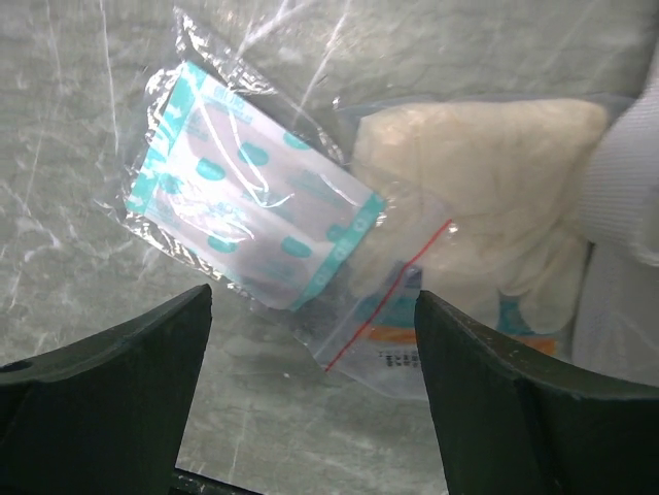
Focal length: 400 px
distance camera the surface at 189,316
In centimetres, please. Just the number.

12.8

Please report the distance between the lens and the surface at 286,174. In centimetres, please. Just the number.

15.3

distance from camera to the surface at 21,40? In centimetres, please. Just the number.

16.0

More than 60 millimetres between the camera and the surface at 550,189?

yep

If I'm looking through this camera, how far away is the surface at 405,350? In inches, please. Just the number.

6.9

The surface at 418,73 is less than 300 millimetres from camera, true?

yep

